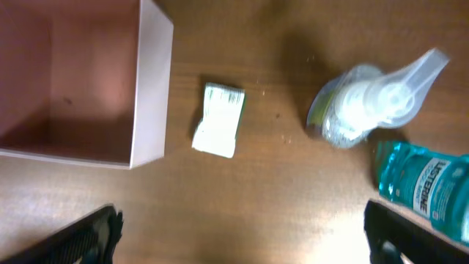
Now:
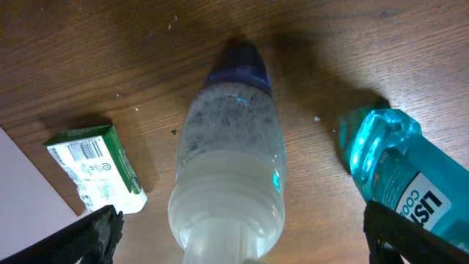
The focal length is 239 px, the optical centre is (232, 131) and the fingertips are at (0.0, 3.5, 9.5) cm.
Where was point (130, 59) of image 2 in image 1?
[276, 66]
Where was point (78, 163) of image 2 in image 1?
[220, 103]
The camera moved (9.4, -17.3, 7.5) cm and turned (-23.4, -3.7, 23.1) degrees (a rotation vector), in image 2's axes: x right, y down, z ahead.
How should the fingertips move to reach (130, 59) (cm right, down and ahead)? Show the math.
Same point in image 1: (276, 66)
Lens distortion: small
Without the rotation = (276, 66) rotated by (23.4, 3.7, -23.1) degrees = (245, -79)
Disparity in y = -79 - 59 = -138 px
Pixels from centre = -79 - 131 = -210 px
Depth = (focal length * move down - pixels from centre * move ahead) / disparity = (239 * (-17.3) - (-210) * 7.5) / (-138) = (-4134.7 - (-1575)) / (-138) = -2559.7 / (-138) = 18.5 cm
Right of the camera = (x - centre x) * depth / focal length = (130 - 232) * 18.5 / 239 = -7.9 cm
Down from the camera = (y - centre y) * depth / focal length = (59 - 131) * 18.5 / 239 = -5.6 cm
Offset = (right, down, depth) - fingertips = (-7.9, -5.6, 18.5) - (0.0, 3.5, 9.5) = (-7.9, -9.1, 9.0) cm
Between the fingers? no
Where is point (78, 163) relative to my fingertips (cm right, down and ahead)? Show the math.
Same point in image 1: (220, 103)
Lens distortion: small
Without the rotation = (220, 103) rotated by (23.4, 3.7, -23.1) degrees = (202, 1)
Disparity in y = 1 - 163 = -162 px
Pixels from centre = 1 - 131 = -130 px
Depth = (focal length * move down - pixels from centre * move ahead) / disparity = (239 * (-17.3) - (-130) * 7.5) / (-162) = (-4134.7 - (-975)) / (-162) = -3159.7 / (-162) = 19.5 cm
Right of the camera ~ -12.7 cm
Down from the camera ~ 2.7 cm
Offset = (right, down, depth) - fingertips = (-12.7, 2.7, 19.5) - (0.0, 3.5, 9.5) = (-12.7, -0.8, 10.0) cm
Between the fingers? no
